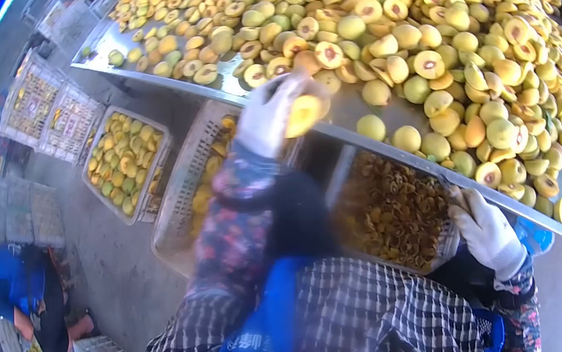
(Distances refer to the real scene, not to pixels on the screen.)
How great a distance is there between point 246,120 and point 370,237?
493 mm

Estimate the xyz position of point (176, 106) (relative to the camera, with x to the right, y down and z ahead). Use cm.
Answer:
(-60.8, -38.5, 132.3)

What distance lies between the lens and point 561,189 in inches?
13.43

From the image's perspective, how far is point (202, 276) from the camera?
327mm

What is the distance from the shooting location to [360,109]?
51.1 cm

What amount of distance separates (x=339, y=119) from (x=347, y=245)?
0.312 metres

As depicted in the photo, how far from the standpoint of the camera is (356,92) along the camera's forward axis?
51.4 cm

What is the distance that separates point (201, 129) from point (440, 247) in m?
0.814

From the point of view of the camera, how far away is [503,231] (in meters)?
0.230

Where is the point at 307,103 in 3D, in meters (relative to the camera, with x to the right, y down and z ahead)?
(0.030, -0.089, 0.308)

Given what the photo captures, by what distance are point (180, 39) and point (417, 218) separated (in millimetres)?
956

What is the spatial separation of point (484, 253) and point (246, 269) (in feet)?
1.064

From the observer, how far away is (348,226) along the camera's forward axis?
2.144 ft

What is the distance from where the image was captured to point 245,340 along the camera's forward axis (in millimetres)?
188

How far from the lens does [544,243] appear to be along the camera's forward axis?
0.399 m

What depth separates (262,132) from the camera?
10.64 inches

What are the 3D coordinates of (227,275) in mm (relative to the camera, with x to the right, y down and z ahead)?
(-78, 131, 326)

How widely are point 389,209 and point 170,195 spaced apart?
2.247ft
